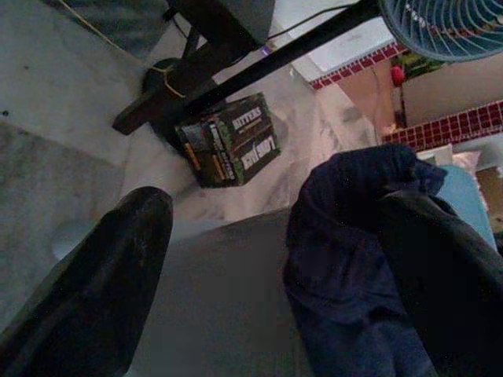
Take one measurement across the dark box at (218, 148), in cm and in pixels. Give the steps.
Actual size ≈ 27.7 cm
Opposite edges: (187, 159), (274, 130)
Apparent size = √((274 − 187)² + (159 − 130)²) = 92 px
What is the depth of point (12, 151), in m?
0.61
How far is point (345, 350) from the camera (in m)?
0.17
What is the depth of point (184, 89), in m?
0.61
